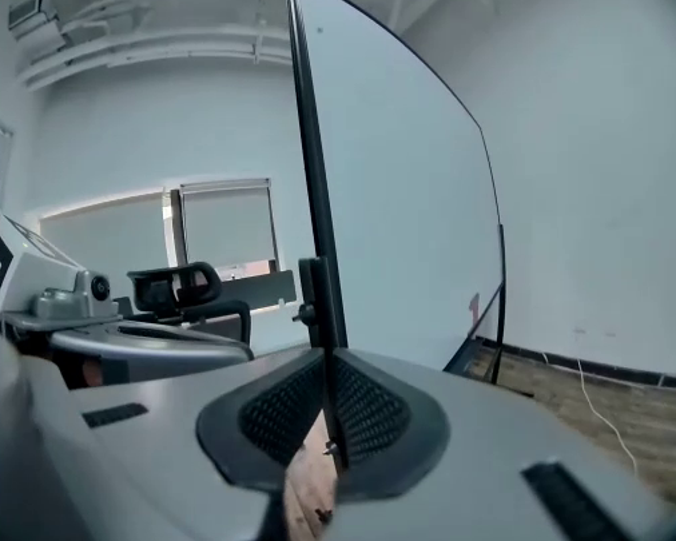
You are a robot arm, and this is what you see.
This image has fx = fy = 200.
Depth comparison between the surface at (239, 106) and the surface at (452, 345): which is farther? The surface at (239, 106).
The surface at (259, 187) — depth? 5.0 ft.
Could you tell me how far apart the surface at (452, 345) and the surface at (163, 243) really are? 6.1 ft.
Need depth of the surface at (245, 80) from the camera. 4.1 ft.
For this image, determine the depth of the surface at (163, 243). 4.1 ft.
